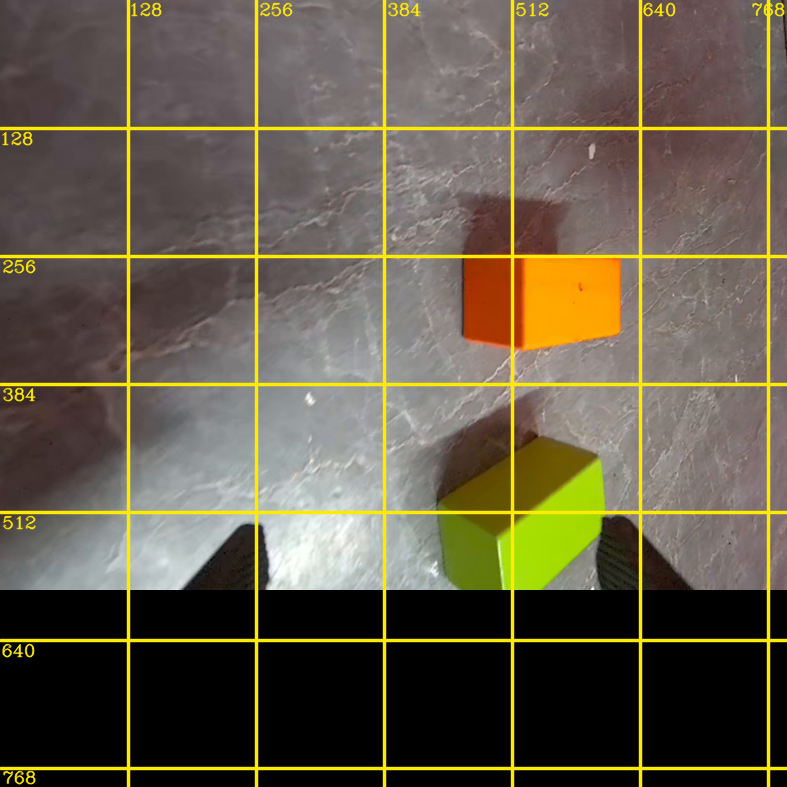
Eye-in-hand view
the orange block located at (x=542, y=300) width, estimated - 3.0 centimetres
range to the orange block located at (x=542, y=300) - 16.0 centimetres
